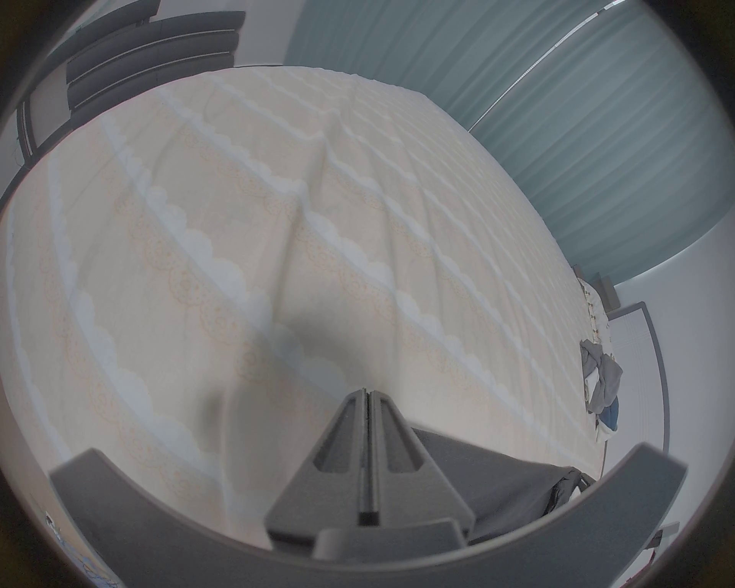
The distance between the camera and the surface at column 411, row 218 comes out to 19.2cm.
Measured from the camera, the surface at column 214, row 403 is 7.2cm away.
The actual distance between the surface at column 279, row 387 and the surface at column 222, row 258 is close to 7.8cm.
From where the picture was taken, the surface at column 417, row 421 is about 11.8cm away.
